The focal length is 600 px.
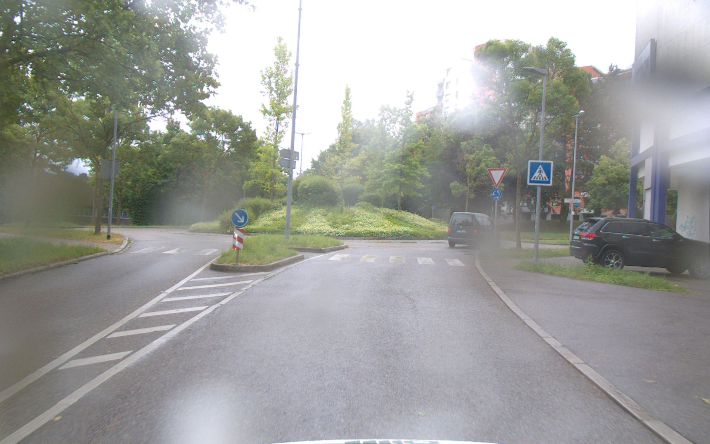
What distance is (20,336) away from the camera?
745 cm

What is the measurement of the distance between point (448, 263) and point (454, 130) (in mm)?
8000

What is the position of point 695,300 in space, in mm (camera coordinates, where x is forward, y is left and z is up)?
(13306, -7449, -1740)

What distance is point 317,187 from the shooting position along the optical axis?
40.9 meters

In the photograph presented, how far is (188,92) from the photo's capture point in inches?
596

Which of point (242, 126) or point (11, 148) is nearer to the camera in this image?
point (11, 148)

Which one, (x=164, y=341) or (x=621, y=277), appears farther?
(x=621, y=277)

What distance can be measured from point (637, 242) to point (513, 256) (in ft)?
19.9

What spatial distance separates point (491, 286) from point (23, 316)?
962 cm

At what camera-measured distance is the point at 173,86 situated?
1535cm

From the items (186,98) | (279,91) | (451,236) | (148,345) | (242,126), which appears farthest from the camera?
(242,126)

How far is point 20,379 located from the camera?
5.64 metres

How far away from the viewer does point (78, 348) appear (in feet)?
22.6

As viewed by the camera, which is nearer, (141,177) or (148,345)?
(148,345)

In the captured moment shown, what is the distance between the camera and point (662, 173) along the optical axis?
2458cm

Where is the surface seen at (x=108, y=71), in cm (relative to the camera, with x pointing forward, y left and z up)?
(1463, 618, 342)

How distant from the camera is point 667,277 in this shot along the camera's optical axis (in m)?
19.2

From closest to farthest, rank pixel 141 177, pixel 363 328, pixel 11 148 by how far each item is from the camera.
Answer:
pixel 363 328 < pixel 11 148 < pixel 141 177

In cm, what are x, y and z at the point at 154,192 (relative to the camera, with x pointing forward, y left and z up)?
(6257, 2161, 254)

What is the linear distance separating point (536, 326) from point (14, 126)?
13487 mm

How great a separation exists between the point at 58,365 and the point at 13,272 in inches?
297

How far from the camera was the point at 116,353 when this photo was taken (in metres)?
6.67

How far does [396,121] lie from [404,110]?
205 inches
